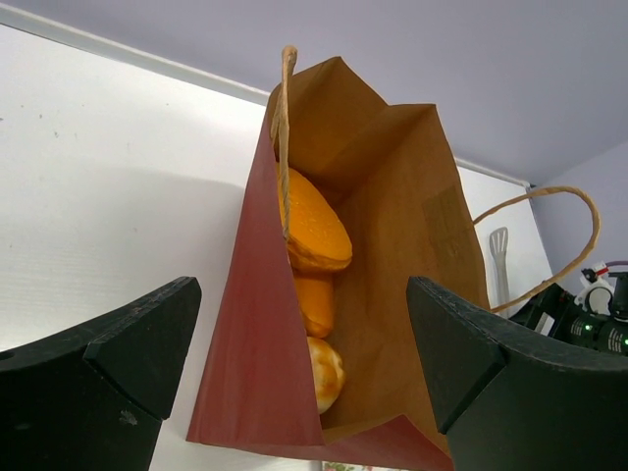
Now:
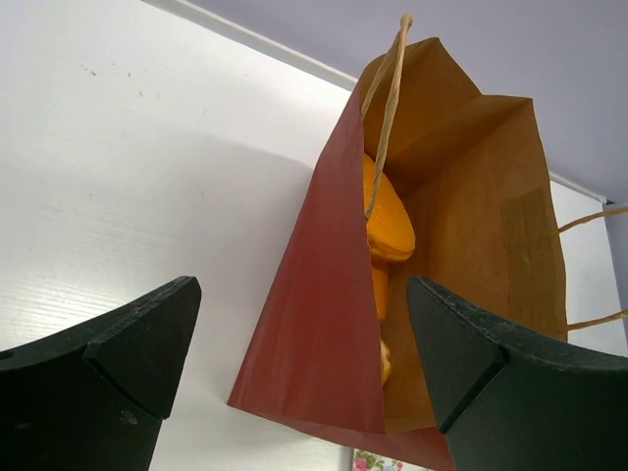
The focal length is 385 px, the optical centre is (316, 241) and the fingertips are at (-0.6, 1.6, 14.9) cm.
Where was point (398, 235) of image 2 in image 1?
[335, 245]
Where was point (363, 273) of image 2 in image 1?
[290, 291]
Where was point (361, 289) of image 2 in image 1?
[290, 308]
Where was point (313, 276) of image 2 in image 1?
[250, 299]
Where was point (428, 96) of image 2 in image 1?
[341, 111]
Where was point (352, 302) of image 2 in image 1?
[285, 321]
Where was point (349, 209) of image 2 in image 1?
[272, 230]
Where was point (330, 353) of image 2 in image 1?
[271, 373]
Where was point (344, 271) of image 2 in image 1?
[275, 291]
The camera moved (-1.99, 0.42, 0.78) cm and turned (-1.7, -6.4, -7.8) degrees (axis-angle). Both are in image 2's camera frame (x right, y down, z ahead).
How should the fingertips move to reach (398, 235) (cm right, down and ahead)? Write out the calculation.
Same point in image 1: (335, 245)
Lens distortion: small
Corrected for the turn = (335, 245) rotated by (1.7, 6.4, 7.8) degrees = (378, 239)
Shift in x = 378 - 398 = -20 px
Pixels from centre = 378 - 316 = 62 px
Depth = (focal length * move right - pixels from centre * move ahead) / shift = (385 * (-1.99) - 62 * 0.78) / (-20) = (-766.15 - 48.36) / (-20) = -814.51 / (-20) = 40.7 cm
Right of the camera = (x - centre x) * depth / focal length = (398 - 316) * 40.7 / 385 = 8.7 cm
Down from the camera = (y - centre y) * depth / focal length = (235 - 241) * 40.7 / 385 = -0.6 cm
From the fingertips = (right, down, depth) - fingertips = (8.7, -0.6, 40.7) - (-0.6, 1.6, 14.9) = (9.3, -2.2, 25.8) cm
Is that point where the fingertips would close? no
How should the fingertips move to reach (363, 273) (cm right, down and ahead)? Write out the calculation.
Same point in image 1: (290, 291)
Lens distortion: small
Corrected for the turn = (290, 291) rotated by (1.7, 6.4, 7.8) degrees = (327, 278)
Shift in x = 327 - 363 = -36 px
Pixels from centre = 327 - 316 = 11 px
Depth = (focal length * move right - pixels from centre * move ahead) / shift = (385 * (-1.99) - 11 * 0.78) / (-36) = (-766.15 - 8.58) / (-36) = -774.73 / (-36) = 21.5 cm
Right of the camera = (x - centre x) * depth / focal length = (363 - 316) * 21.5 / 385 = 2.6 cm
Down from the camera = (y - centre y) * depth / focal length = (273 - 241) * 21.5 / 385 = 1.8 cm
From the fingertips = (right, down, depth) - fingertips = (2.6, 1.8, 21.5) - (-0.6, 1.6, 14.9) = (3.2, 0.2, 6.6) cm
Is that point where the fingertips would close? no
